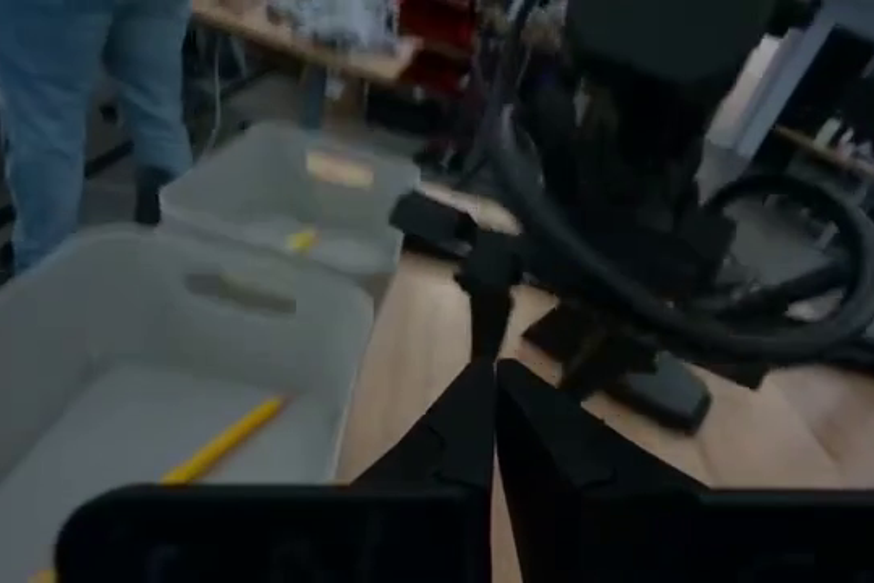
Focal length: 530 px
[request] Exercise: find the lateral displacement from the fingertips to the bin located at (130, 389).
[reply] The arm's lateral step to align the jaws with the bin located at (130, 389) is 0.175 m to the left.
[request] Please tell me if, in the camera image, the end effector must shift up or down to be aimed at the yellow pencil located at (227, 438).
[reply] In the camera picture, the jaws need to travel toward the yellow pencil located at (227, 438) by going down.
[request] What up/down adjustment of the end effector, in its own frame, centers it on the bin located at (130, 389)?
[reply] In the gripper's frame, the vertical correction needed to align with the bin located at (130, 389) is 0.079 m down.
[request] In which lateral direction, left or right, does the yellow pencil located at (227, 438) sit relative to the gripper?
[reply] To reach the yellow pencil located at (227, 438), the hand has to go left.
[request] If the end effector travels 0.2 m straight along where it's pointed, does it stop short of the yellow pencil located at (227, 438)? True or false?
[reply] False
